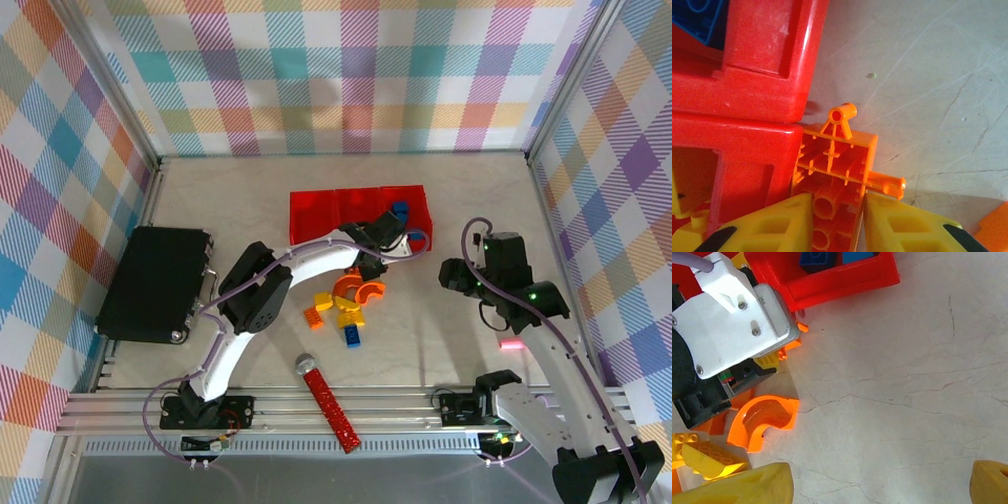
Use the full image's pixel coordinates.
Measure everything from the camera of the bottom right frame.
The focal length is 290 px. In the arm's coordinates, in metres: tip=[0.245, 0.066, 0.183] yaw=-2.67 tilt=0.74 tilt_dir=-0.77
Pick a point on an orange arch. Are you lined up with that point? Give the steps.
Orange arch: at (761, 420)
Going straight down, the gripper lands at: (936, 451)
Offset right in the picture ≈ -0.177 m
Offset up in the picture ≈ 0.031 m
Picture right, in the arm's axes = (cos(yaw), sin(yaw)) = (cos(-2.67), sin(-2.67)) = (-0.891, -0.454)
Picture up, in the arm's axes = (-sin(yaw), cos(yaw)) = (0.454, -0.891)
Move = offset right * picture right + offset up * picture up = -0.177 * (-0.891, -0.454) + 0.031 * (0.454, -0.891) = (0.172, 0.053) m
Target = tip + move = (0.245, 0.066) + (0.172, 0.053) = (0.417, 0.119) m
Distance to move = sqrt(0.172^2 + 0.053^2) = 0.180 m
Lined up (within 0.02 m)? 0.180 >= 0.02, so no
